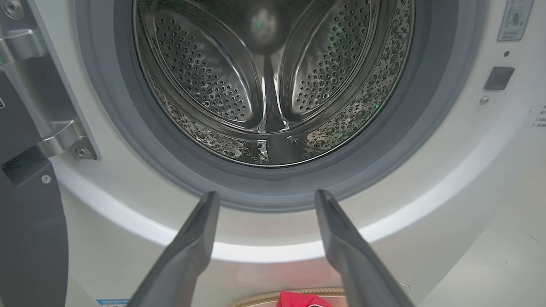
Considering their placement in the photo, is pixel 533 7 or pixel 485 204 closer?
pixel 533 7

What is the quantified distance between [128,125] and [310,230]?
24.4 cm

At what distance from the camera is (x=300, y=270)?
1.137 feet

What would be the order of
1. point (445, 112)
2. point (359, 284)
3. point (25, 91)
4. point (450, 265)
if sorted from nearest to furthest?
1. point (359, 284)
2. point (25, 91)
3. point (445, 112)
4. point (450, 265)

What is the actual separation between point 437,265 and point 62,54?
1.691 feet

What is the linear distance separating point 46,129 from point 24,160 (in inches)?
1.14

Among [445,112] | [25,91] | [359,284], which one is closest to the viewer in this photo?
[359,284]

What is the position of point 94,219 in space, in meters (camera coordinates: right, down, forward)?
(-0.198, 0.074, 0.263)

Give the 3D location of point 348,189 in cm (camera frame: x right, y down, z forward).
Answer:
(8.7, 4.2, 28.5)

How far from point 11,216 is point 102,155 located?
0.09 metres

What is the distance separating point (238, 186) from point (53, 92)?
0.623 feet

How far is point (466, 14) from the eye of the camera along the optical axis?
0.18 meters

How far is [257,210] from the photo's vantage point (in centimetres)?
29.7

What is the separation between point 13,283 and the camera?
0.15 m

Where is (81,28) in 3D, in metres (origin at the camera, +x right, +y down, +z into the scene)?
(-0.138, -0.090, 0.167)

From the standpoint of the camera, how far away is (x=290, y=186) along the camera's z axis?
29.6cm

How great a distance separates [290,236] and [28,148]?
280 millimetres

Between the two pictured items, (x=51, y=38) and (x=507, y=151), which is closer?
(x=51, y=38)

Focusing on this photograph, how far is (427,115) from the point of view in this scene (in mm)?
236

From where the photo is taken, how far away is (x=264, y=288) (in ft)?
1.20

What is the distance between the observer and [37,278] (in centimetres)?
17.0

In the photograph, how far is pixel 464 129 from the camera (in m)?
0.25

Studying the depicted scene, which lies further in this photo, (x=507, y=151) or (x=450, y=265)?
(x=450, y=265)
